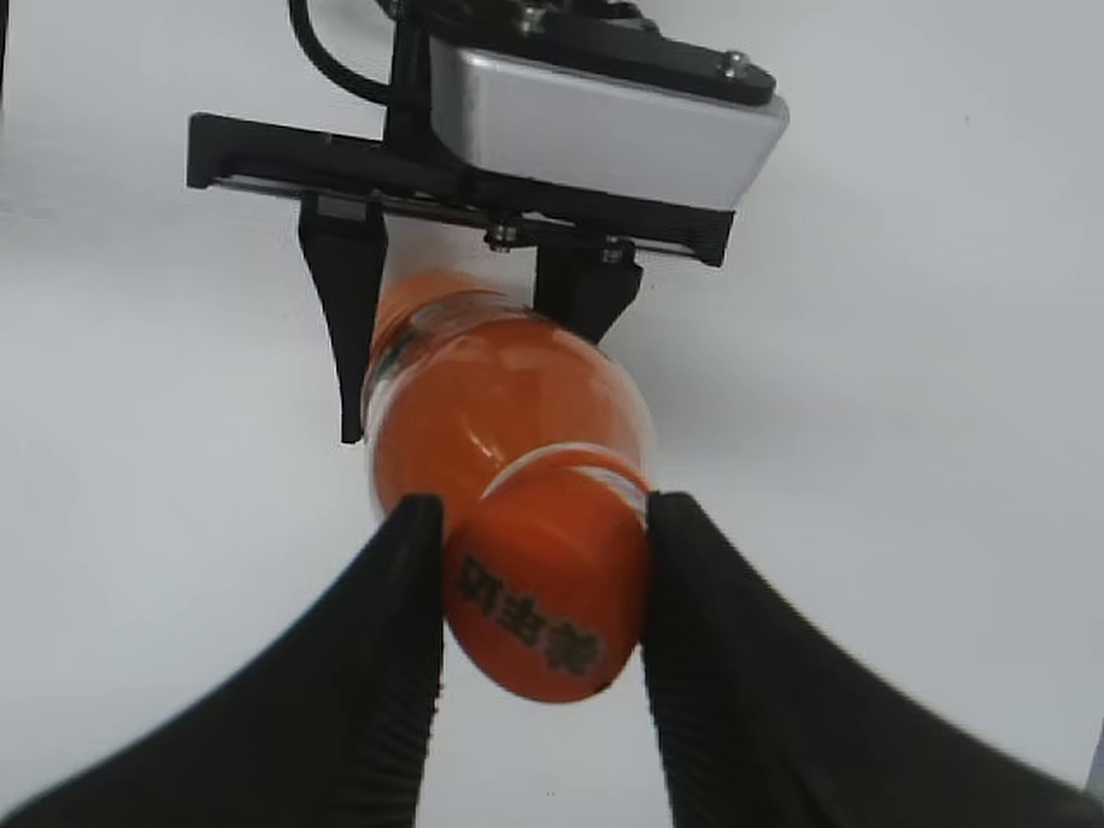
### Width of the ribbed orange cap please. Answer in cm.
2.6

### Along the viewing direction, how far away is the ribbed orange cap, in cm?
10.3

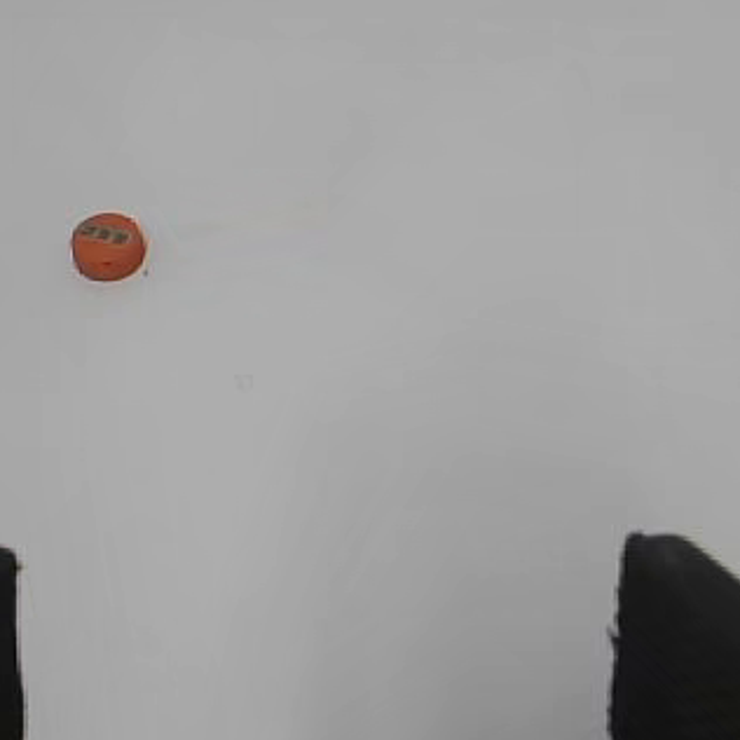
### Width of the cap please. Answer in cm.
3.1

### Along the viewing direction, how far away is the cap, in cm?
47.2

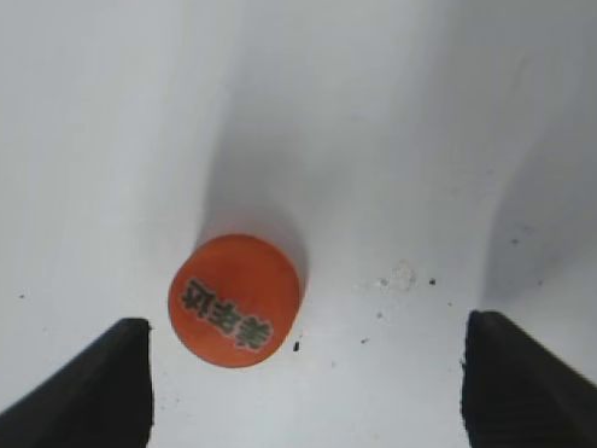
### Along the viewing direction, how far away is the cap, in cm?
12.1

